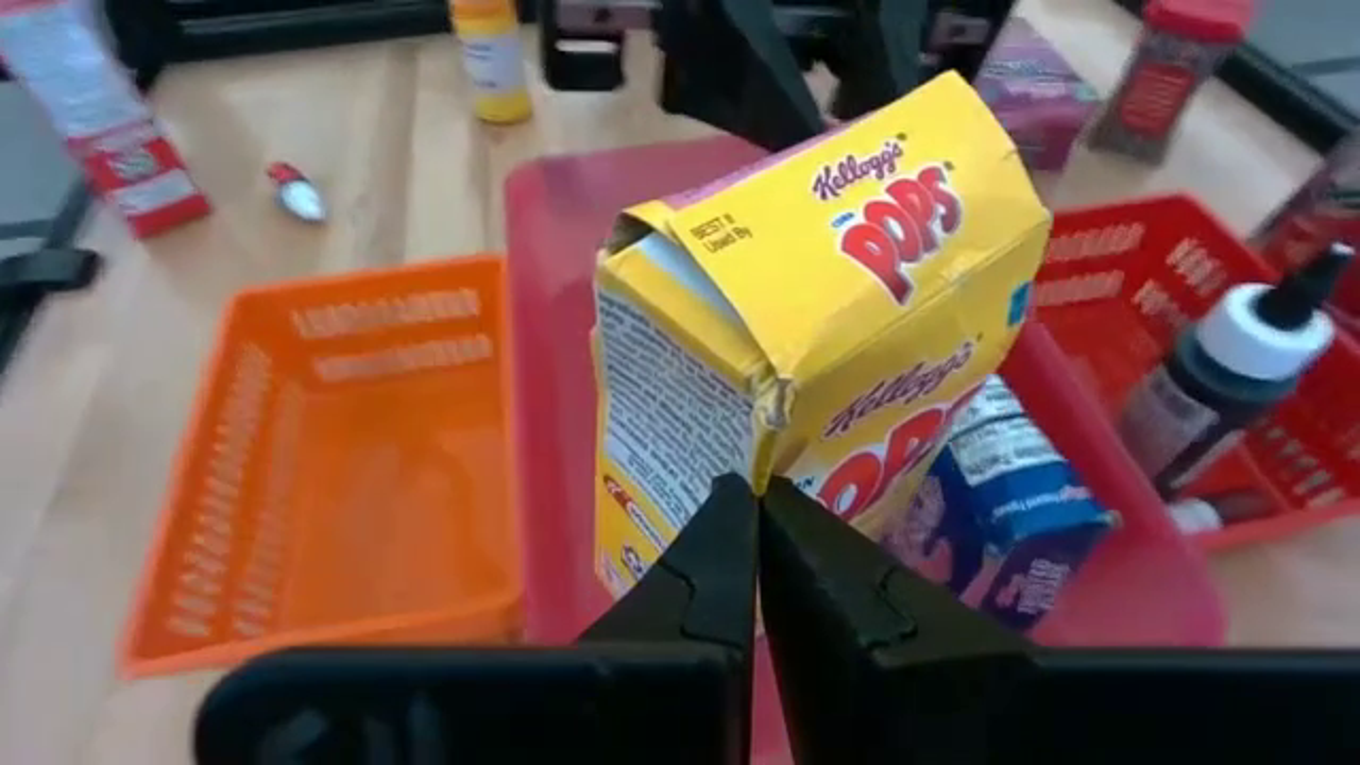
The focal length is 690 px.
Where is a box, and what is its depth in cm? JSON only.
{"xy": [814, 285], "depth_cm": 10.0}
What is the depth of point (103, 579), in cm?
25.9
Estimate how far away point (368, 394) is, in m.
0.310
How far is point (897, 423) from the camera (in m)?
0.127
